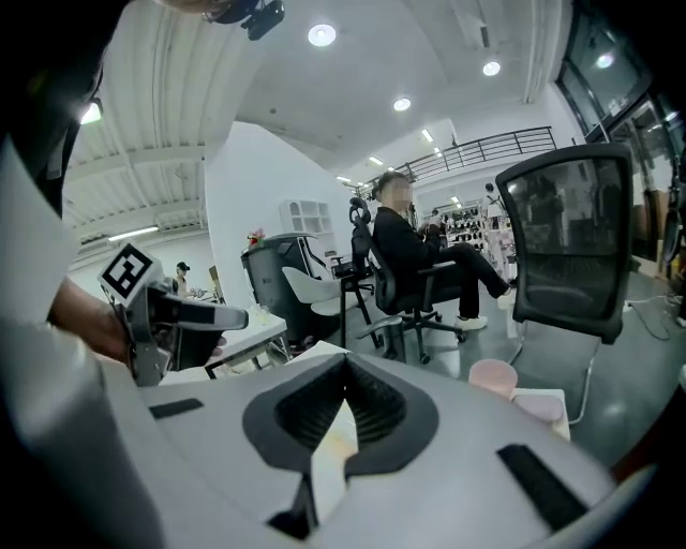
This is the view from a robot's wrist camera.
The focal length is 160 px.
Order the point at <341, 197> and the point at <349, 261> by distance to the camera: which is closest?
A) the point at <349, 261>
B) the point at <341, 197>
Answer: A) the point at <349, 261>
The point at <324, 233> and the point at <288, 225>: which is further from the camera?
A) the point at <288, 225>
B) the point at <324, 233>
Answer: B) the point at <324, 233>
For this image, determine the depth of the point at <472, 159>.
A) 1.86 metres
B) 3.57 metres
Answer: B) 3.57 metres
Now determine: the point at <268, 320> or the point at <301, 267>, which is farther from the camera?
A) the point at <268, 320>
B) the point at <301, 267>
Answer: B) the point at <301, 267>
